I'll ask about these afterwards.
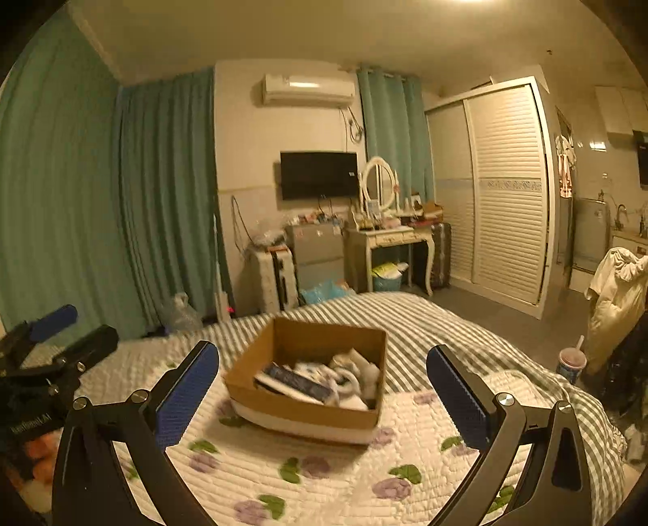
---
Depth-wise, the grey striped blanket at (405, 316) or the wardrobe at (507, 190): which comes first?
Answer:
grey striped blanket
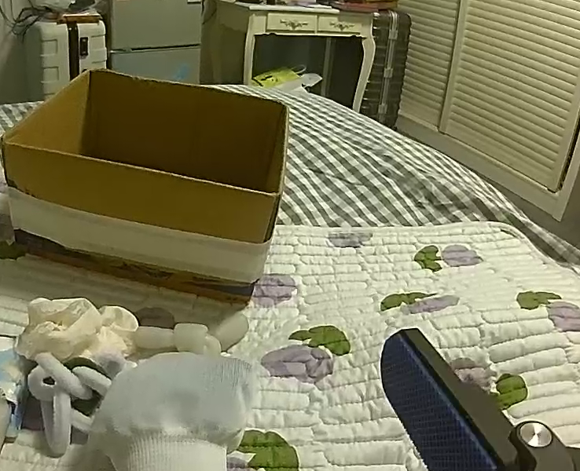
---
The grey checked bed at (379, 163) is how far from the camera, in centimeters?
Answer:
59
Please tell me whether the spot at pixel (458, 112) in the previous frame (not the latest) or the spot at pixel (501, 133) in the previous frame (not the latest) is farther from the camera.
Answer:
spot at pixel (458, 112) in the previous frame (not the latest)
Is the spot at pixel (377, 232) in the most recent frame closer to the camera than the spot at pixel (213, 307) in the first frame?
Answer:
yep
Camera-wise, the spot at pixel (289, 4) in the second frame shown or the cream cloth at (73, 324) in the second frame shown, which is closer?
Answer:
cream cloth at (73, 324) in the second frame shown
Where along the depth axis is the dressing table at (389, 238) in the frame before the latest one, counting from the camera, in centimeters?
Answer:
203
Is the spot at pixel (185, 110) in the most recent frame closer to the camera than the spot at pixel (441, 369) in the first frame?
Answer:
nope
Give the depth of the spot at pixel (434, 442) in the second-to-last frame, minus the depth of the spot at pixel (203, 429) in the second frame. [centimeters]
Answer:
6
